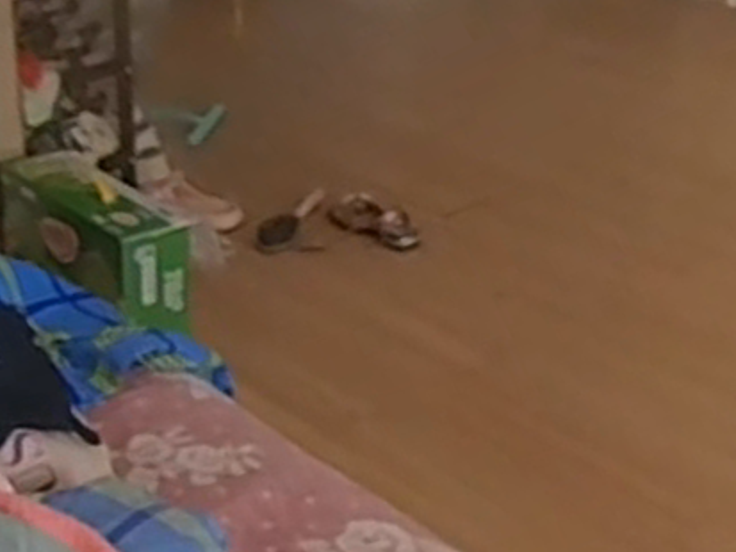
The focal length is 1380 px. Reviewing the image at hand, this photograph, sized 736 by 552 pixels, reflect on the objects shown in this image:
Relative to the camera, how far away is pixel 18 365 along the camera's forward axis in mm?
1004

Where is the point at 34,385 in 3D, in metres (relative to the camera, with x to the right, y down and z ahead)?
(-0.248, 0.082, 1.006)

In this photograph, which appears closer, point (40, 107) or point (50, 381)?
point (50, 381)

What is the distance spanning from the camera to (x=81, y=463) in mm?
988

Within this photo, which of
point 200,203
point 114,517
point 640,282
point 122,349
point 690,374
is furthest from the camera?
point 200,203

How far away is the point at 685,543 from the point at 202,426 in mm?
920

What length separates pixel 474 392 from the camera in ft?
7.04

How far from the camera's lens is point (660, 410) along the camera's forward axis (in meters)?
2.08

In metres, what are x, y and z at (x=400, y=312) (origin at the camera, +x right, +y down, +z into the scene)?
(0.053, 0.063, 2.382)

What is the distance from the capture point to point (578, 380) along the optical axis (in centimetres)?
216.1

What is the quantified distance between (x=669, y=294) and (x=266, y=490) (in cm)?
143.8

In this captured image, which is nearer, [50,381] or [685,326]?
[50,381]

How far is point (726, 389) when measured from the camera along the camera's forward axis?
6.931 ft

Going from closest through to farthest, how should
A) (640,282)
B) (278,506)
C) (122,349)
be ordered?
1. (278,506)
2. (122,349)
3. (640,282)

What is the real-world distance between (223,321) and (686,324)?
75.8 cm

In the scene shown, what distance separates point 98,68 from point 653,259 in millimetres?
1092

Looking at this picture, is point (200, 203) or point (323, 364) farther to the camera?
point (200, 203)

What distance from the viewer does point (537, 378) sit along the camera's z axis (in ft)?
7.12

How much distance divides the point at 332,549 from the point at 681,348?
1.34 metres

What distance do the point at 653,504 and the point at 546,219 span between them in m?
0.89

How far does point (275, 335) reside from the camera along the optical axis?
7.618 feet

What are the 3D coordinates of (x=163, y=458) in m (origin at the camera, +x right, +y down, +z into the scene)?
(-0.161, 0.144, 1.073)

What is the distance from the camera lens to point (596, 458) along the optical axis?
1.99 m
